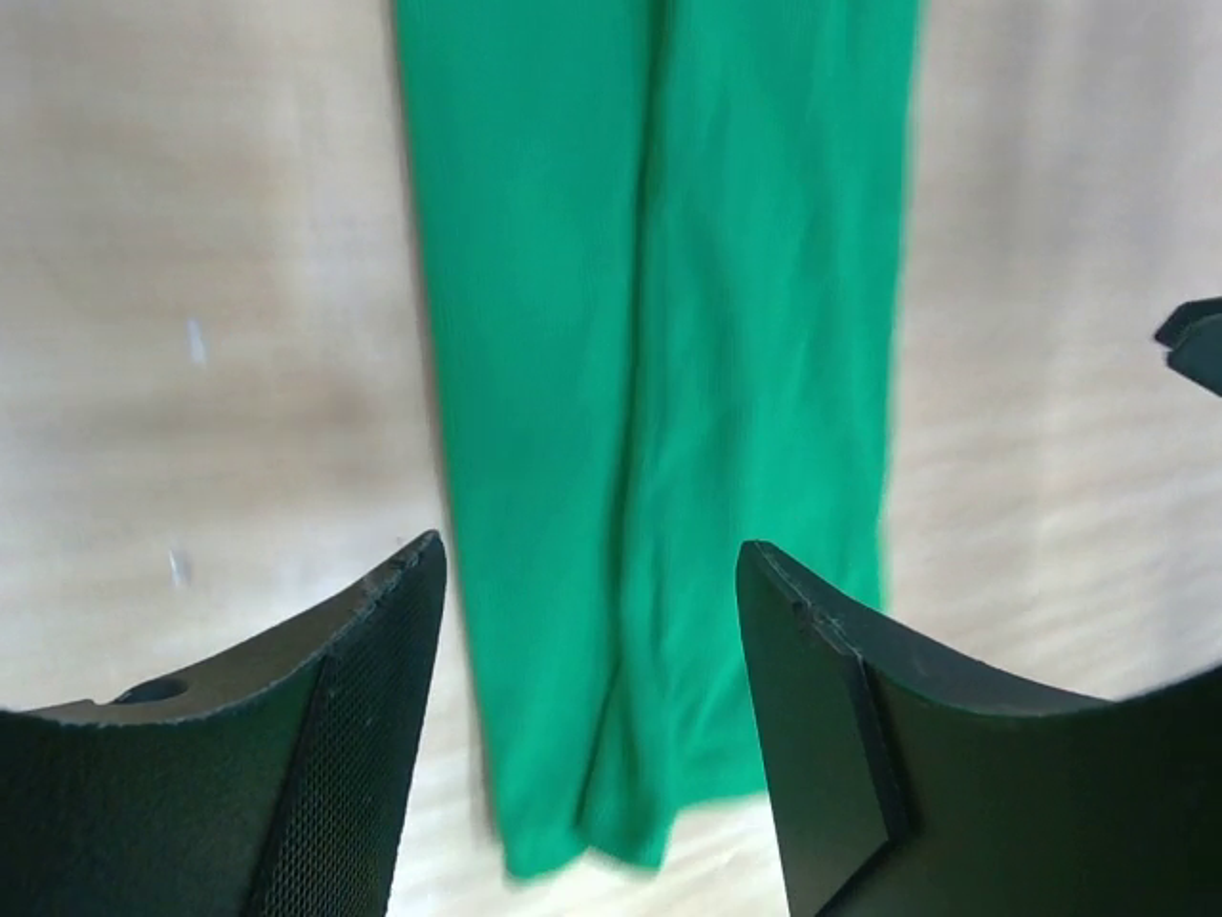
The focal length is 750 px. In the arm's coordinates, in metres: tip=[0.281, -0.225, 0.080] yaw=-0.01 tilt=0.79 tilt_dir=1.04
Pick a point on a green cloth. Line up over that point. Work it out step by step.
Green cloth: pixel (659, 186)
Going straight down, the gripper lands at: (491, 484)
Offset right in the image ≈ 0.049 m
Offset up in the image ≈ 0.080 m
Image right, in the arm's axes = (cos(yaw), sin(yaw)) = (cos(-0.01), sin(-0.01)) = (1.000, -0.010)
Image up, in the arm's axes = (-sin(yaw), cos(yaw)) = (0.010, 1.000)
Move = offset right × image right + offset up × image up = 0.049 × (1.000, -0.010) + 0.080 × (0.010, 1.000) = (0.050, 0.080) m
Goal = tip + move = (0.281, -0.225) + (0.050, 0.080) = (0.331, -0.145) m
Distance to move = √(0.050² + 0.080²) = 0.094 m
Lined up already (within 0.02 m)? 0.094 ≥ 0.02, so no
